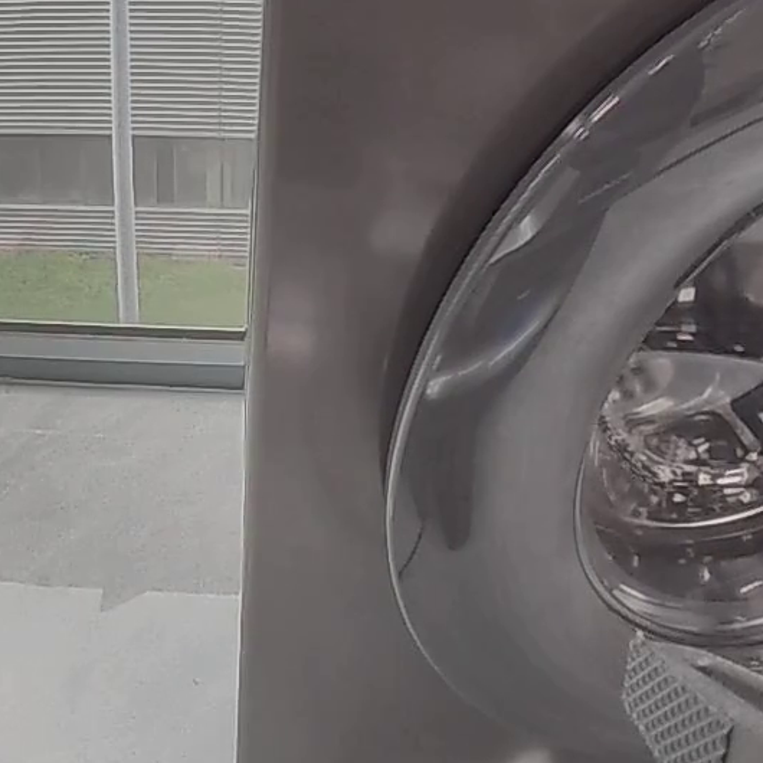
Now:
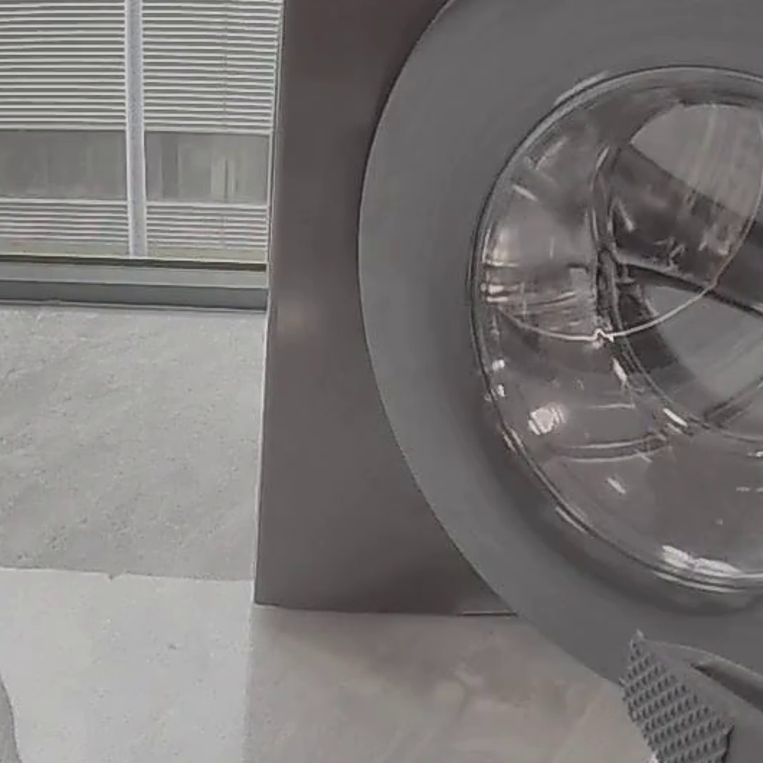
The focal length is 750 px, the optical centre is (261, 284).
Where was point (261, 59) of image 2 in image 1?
[251, 78]
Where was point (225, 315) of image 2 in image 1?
[198, 399]
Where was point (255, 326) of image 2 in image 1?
[230, 404]
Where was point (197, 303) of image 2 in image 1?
[167, 383]
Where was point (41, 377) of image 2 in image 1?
out of view
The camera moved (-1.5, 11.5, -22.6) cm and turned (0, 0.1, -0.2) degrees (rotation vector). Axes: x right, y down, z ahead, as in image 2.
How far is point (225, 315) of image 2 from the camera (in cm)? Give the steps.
Same point in image 1: (198, 399)
Lens distortion: small
With the camera's turn undone = (198, 399) rotated by (0, -0.1, 0.2) degrees = (196, 399)
Shift in y = 399 - 315 = 84 px
Pixels from centre = 399 - 284 = 115 px
Depth = (focal length * move down - pixels from centre * move ahead) / shift = (750 * 11.5 - 115 * (-22.6)) / 84 = (8625 - (-2599)) / 84 = 11224 / 84 = 133.6 cm
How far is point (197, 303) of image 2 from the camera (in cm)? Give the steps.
Same point in image 1: (167, 383)
Lens distortion: small
With the camera's turn undone = (167, 383) rotated by (0, -0.1, 0.2) degrees = (165, 383)
Shift in y = 383 - 303 = 80 px
Pixels from centre = 383 - 284 = 99 px
Depth = (focal length * move down - pixels from centre * move ahead) / shift = (750 * 11.5 - 99 * (-22.6)) / 80 = (8625 - (-2237.4)) / 80 = 10862.4 / 80 = 135.8 cm
